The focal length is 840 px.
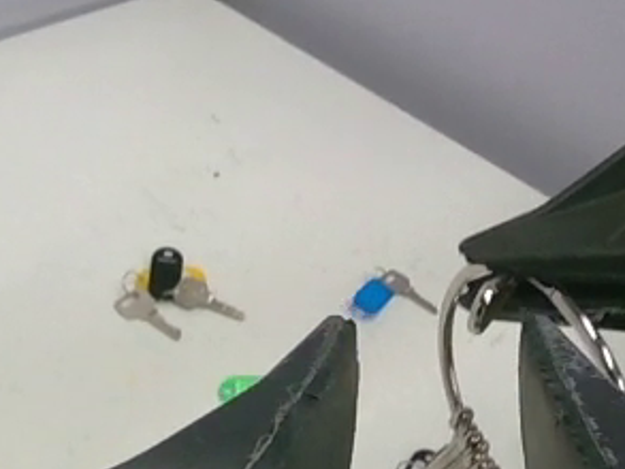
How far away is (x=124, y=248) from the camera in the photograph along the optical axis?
25.58 inches

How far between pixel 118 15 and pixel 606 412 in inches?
34.19

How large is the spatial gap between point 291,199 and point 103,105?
19.3cm

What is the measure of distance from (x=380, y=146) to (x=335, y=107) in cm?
6.7

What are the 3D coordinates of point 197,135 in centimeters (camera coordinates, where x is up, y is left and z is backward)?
(8.8, 10.0, -76.7)

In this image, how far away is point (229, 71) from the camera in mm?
853

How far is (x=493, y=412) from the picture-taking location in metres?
0.59

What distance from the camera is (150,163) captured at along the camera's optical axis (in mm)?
729

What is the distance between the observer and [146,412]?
1.793 feet

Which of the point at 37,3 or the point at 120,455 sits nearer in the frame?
the point at 120,455

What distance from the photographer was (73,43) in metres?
0.84

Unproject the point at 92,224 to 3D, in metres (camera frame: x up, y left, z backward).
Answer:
(0.007, 0.163, -0.664)

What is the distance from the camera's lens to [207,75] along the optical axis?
2.756 ft

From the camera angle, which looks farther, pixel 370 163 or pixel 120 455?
pixel 370 163

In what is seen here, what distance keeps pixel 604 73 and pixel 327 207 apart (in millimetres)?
287

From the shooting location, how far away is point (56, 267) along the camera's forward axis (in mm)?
625

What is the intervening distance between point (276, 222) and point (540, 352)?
0.58 m

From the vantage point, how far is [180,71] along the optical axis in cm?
83.8

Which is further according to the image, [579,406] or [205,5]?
[205,5]

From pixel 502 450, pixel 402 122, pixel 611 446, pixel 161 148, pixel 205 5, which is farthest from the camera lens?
pixel 205 5

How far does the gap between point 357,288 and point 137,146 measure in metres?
0.23

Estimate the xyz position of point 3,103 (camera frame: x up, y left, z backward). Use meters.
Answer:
(0.111, 0.259, -0.754)

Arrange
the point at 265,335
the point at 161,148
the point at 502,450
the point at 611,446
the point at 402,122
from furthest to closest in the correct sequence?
the point at 402,122, the point at 161,148, the point at 265,335, the point at 502,450, the point at 611,446
